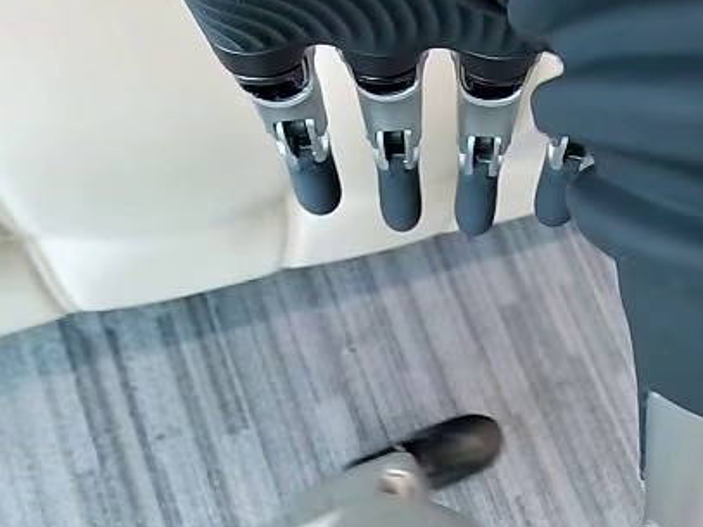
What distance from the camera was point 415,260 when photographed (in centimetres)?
68.7

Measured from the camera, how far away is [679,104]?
0.142ft

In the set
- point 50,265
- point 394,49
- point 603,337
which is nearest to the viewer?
point 394,49

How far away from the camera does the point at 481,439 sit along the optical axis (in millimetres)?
605

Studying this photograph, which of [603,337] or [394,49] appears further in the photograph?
[603,337]

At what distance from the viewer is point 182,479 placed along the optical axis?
1.872 feet

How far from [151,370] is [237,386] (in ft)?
0.291

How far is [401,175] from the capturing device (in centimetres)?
18.2

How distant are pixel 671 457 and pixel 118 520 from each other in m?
0.608

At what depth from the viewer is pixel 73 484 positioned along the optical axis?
0.564 meters

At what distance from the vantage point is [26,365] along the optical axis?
1.971 feet

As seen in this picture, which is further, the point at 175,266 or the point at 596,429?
the point at 596,429

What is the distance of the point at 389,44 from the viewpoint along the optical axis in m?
0.096

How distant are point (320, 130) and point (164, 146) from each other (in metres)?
0.213

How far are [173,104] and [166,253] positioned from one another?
17.0 centimetres

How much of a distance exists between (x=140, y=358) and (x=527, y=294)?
0.464 metres

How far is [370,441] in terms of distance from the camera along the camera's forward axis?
1.975ft

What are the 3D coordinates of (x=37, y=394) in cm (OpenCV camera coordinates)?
(-31.1, 13.5, 59.2)

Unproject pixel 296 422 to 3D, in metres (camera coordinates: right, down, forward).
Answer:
(-0.061, 0.177, 0.601)

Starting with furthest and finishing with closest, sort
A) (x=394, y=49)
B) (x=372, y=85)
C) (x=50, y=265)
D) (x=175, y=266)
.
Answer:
1. (x=175, y=266)
2. (x=50, y=265)
3. (x=372, y=85)
4. (x=394, y=49)

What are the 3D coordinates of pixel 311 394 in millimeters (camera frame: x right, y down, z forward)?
(-44, 149, 613)

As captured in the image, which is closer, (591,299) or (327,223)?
(327,223)

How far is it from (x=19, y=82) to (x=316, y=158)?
0.692 ft
